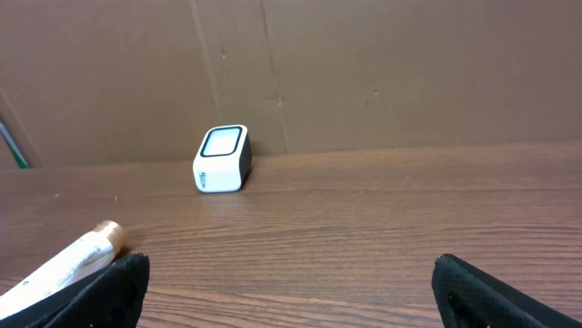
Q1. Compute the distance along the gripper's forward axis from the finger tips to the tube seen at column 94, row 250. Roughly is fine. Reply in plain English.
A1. Along where the gripper points, the separation between its tips and the tube seen at column 94, row 250 is 9 in.

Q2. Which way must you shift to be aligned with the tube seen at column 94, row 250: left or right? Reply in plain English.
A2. Relative to my fingers, the tube seen at column 94, row 250 is on my left.

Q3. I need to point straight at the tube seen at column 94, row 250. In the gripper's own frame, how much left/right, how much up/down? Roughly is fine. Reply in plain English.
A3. To line the gripper up with the tube seen at column 94, row 250 in its own frame, it should move 10 in to the left and 7 in down.

